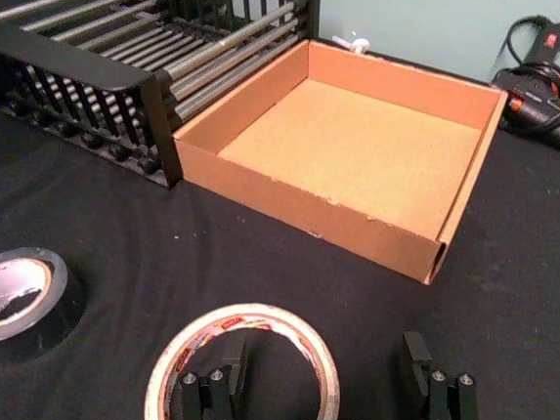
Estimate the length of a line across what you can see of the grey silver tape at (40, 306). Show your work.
Physical span ≈ 5.9 cm
Opposite edges: (40, 248), (40, 355)
Span in pixels = 355 - 248 = 107 px
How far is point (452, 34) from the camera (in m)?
0.423
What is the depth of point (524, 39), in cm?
39.1
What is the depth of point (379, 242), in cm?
23.4
